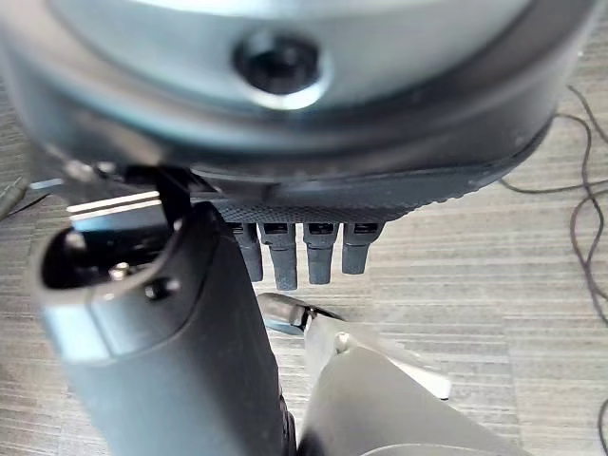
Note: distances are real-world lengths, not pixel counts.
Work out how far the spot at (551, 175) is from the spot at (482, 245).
About 20.5 cm
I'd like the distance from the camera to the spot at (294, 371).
About 60.9 cm
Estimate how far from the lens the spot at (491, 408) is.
About 51.8 cm
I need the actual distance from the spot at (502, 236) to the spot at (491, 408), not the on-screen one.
About 32.4 cm
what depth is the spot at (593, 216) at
About 55.3 cm
